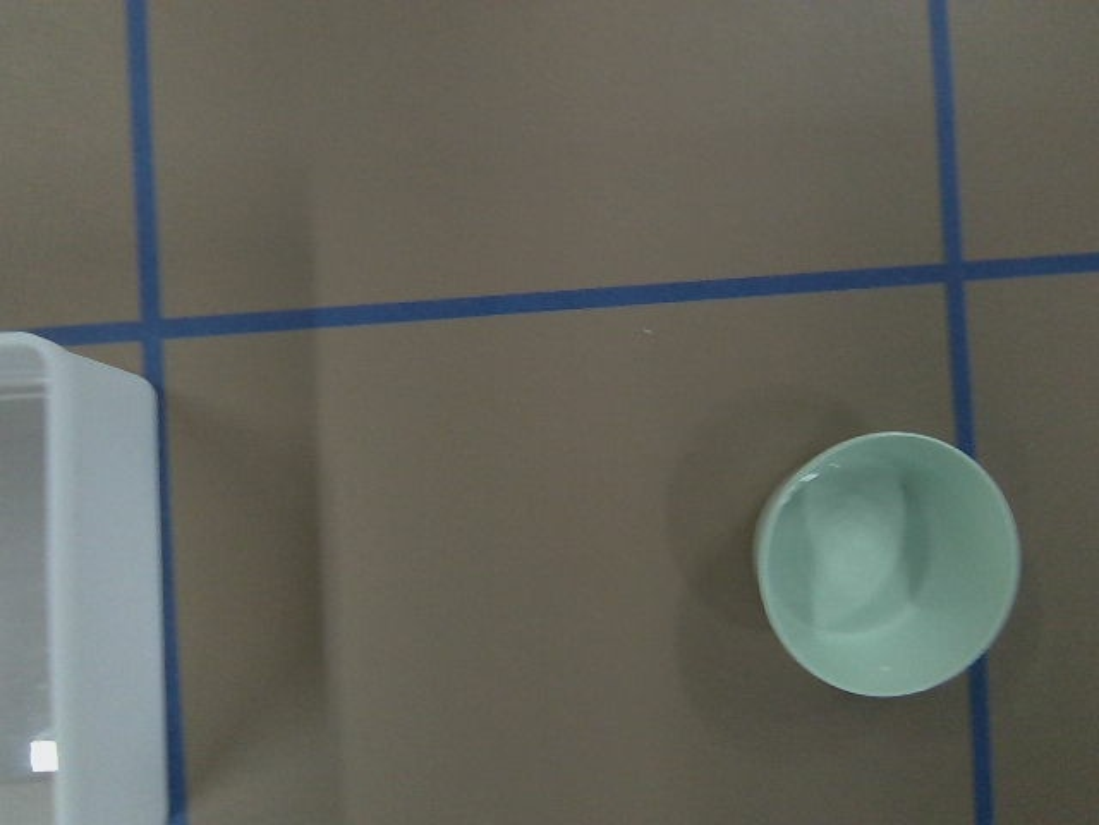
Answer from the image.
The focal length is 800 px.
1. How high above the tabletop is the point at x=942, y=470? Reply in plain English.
It's 2.9cm up.
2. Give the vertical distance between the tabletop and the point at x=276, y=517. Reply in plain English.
Its height is 0.0cm.
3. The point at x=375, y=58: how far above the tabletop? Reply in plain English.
It's 0.0cm up.
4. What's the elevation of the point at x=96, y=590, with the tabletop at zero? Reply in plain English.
Its height is 6.8cm.
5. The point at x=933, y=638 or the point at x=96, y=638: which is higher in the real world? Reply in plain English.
It's the point at x=96, y=638.
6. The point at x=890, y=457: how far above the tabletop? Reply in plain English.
It's 1.8cm up.
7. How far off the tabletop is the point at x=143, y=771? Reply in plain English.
Its height is 2.7cm.
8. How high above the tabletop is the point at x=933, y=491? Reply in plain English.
Its height is 1.7cm.
